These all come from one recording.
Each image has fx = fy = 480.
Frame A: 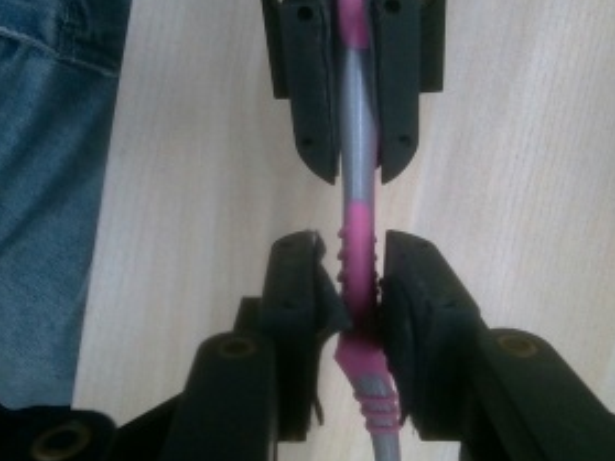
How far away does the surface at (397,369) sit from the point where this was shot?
8.2 centimeters

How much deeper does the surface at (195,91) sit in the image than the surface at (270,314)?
9.4 centimeters

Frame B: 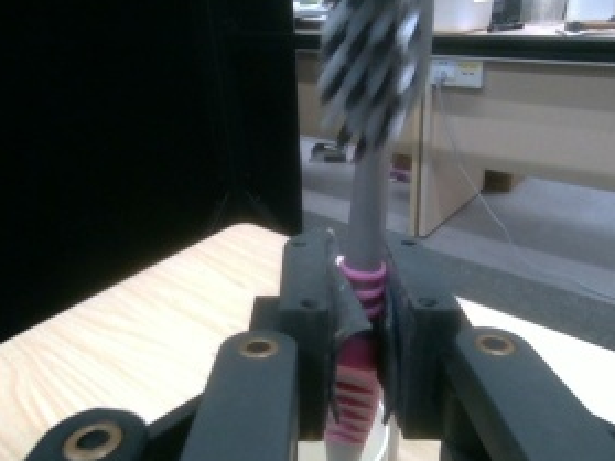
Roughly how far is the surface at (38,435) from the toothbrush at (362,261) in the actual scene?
37.9 centimeters

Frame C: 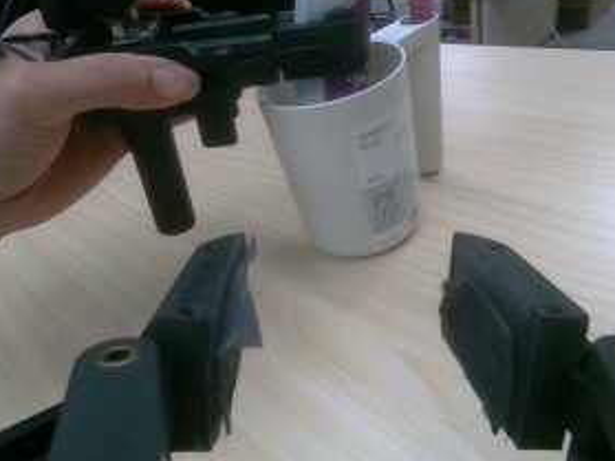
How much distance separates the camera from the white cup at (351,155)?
22.3 centimeters

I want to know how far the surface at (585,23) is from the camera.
178.1 centimeters

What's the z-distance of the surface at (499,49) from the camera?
43.4 centimeters

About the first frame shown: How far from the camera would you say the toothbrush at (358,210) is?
8.8 centimeters

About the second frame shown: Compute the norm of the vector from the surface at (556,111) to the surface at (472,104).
24.4 centimeters

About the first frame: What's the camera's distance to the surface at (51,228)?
23.3 centimeters

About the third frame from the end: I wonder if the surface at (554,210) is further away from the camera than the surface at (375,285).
Yes

